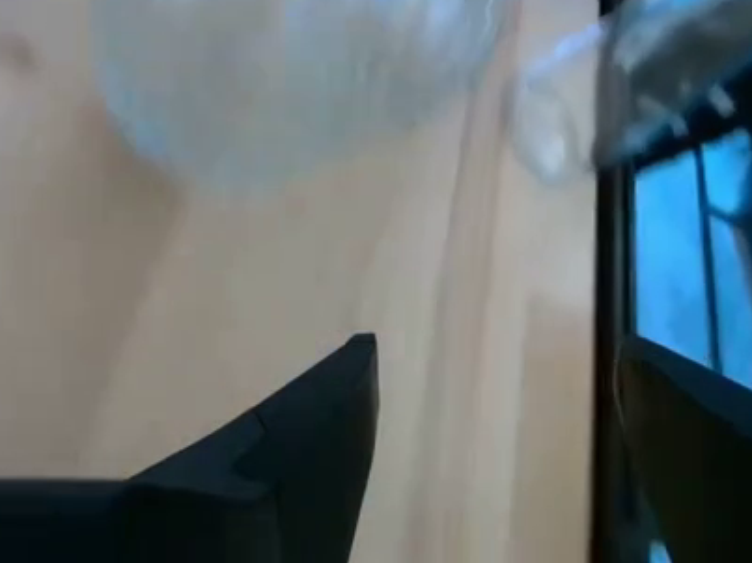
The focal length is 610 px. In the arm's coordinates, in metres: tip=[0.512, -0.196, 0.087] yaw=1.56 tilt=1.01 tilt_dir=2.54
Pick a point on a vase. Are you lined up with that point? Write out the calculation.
Vase: pixel (286, 45)
Where the gripper would land if lowered vertically: (268, 420)
Gap right in the picture: about -0.012 m, ignoring height (the point only appears right of the landing spot because of the viewpoint)
Gap up in the picture: about 0.128 m
Picture right, in the arm's axes = (cos(yaw), sin(yaw)) = (cos(1.56), sin(1.56)) = (0.011, 1.000)
Picture up, in the arm's axes = (-sin(yaw), cos(yaw)) = (-1.000, 0.011)
Move = gap right * picture right + gap up * picture up = -0.012 * (0.011, 1.000) + 0.128 * (-1.000, 0.011) = (-0.128, -0.011) m
New position = tip + move = (0.512, -0.196) + (-0.128, -0.011) = (0.384, -0.207) m
Distance to move = sqrt((-0.128)^2 + (-0.011)^2) = 0.128 m
Lined up (within 0.02 m)? 0.128 >= 0.02, so no
